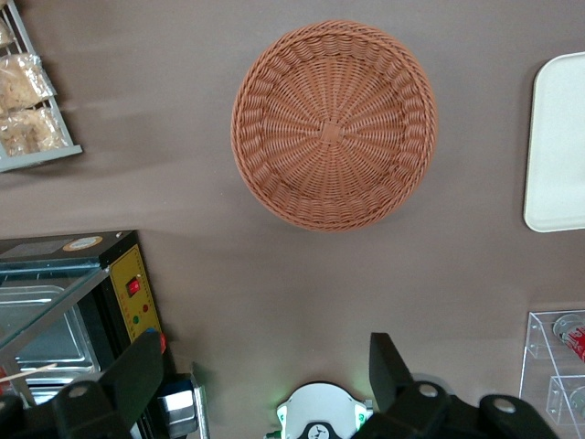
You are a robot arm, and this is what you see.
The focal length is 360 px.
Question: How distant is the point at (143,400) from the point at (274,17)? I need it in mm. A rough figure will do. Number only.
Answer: 528

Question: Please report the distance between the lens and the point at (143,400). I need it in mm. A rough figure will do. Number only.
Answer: 129

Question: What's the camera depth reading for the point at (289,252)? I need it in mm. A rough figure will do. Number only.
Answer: 637

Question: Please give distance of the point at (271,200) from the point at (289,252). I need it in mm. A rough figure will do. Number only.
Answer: 124

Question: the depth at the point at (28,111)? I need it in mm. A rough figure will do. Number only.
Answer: 551

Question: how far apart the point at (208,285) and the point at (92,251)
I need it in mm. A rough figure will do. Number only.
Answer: 209

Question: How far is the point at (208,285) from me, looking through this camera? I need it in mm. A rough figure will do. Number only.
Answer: 674

